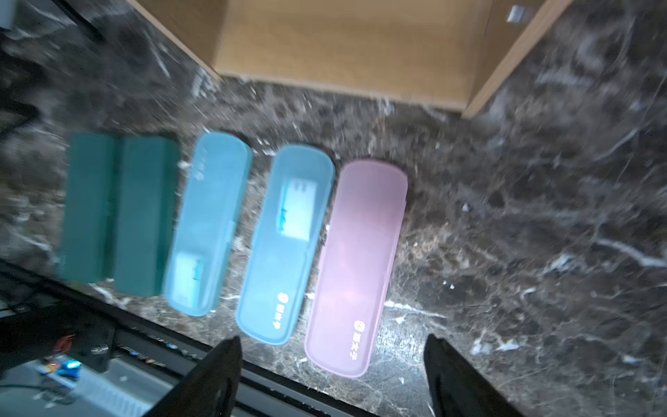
> will need to grip the pink case, how wide is it
Answer in millimeters. Digits only.
82
> The pink case — depth, in millimeters? Digits only.
269
> what is distance between the tabletop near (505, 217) and the pink case near (355, 267)
Answer in millimeters. Digits only.
162
> How long is the pink case in actual size, in millimeters? Digits only.
225
